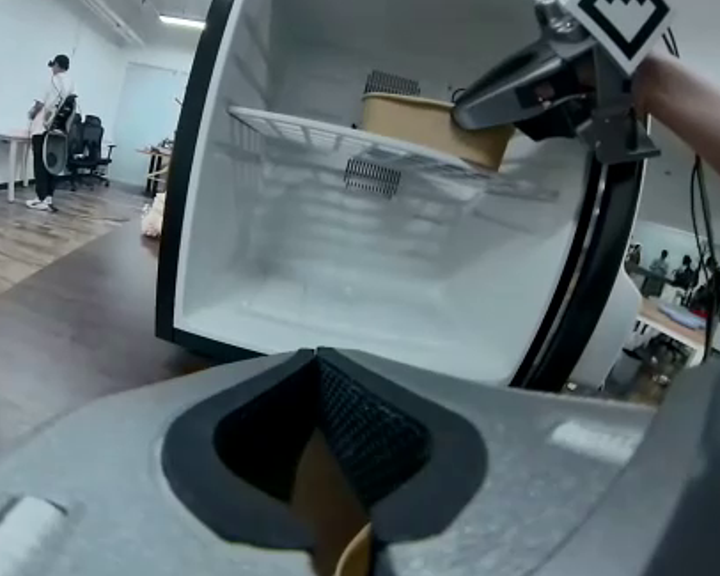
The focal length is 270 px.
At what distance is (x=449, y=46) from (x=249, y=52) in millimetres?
272

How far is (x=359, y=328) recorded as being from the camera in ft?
1.087

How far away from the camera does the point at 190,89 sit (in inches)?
5.81

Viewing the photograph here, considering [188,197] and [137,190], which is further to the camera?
[137,190]

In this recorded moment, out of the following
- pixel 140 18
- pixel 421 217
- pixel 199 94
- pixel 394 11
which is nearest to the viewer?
pixel 199 94

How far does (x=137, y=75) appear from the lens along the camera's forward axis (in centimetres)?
256.5

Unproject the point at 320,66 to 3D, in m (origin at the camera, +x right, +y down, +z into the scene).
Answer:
(-0.052, -0.330, 0.310)

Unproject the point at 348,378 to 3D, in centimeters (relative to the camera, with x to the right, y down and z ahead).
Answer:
(-0.3, 3.1, 9.2)

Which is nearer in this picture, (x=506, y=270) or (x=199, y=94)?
(x=199, y=94)

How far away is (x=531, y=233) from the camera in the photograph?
0.300 meters

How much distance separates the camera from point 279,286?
0.362 m

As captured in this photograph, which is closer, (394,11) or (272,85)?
(394,11)

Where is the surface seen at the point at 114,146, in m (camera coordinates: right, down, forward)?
(-4.050, -2.124, 2.873)

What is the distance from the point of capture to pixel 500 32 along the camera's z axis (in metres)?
0.212

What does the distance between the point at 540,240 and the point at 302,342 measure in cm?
28.7

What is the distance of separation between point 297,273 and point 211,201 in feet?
0.682

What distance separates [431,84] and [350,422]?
1.506 ft

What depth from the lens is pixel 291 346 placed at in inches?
10.45

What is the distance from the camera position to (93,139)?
2433 millimetres

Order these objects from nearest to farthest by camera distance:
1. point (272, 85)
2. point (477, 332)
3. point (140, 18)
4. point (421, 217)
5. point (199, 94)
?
1. point (199, 94)
2. point (272, 85)
3. point (477, 332)
4. point (421, 217)
5. point (140, 18)

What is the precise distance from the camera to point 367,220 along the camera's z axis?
423 mm

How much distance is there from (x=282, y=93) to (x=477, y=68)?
302 millimetres

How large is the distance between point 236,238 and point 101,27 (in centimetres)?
511.6
